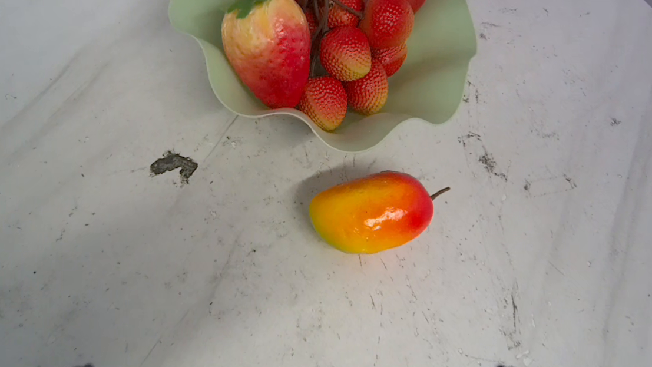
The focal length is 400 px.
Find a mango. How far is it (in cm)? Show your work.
Pixel: (368, 214)
Edge pixels: (371, 175), (392, 247)
Span in the image = sqrt((392 - 371)**2 + (247 - 175)**2) = 75 px
Actual span ~ 4.5 cm
Depth = focal length * actual span / span in the image = 400 * 4.5 / 75 = 24.0 cm
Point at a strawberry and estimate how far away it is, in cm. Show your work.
Pixel: (345, 50)
Edge pixels: (321, 61), (369, 46)
Span in the image = sqrt((369 - 321)**2 + (61 - 46)**2) = 50 px
Actual span ~ 3.5 cm
Depth = focal length * actual span / span in the image = 400 * 3.5 / 50 = 28.0 cm
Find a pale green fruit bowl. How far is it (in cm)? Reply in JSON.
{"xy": [427, 85], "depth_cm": 30.2}
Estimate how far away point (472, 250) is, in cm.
29.6
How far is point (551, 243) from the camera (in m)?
0.311
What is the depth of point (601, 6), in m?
0.461
